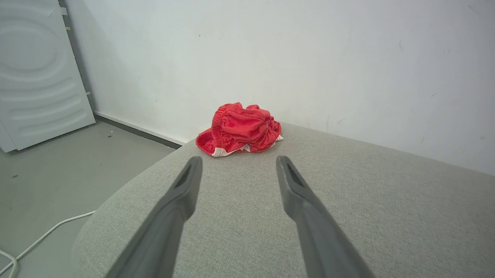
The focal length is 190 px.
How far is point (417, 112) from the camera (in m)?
0.50
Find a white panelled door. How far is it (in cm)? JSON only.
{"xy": [34, 73], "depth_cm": 90.2}
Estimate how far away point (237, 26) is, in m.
0.63
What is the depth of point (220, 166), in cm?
34.4
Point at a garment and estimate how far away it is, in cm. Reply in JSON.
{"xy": [240, 129], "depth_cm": 34.2}
